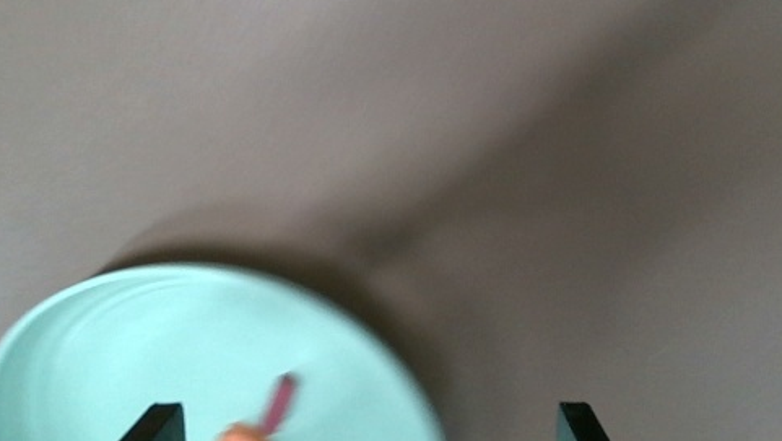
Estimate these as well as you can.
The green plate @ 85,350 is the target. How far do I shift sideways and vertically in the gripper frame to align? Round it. 13 cm to the left, 2 cm down
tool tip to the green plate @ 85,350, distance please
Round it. approximately 17 cm
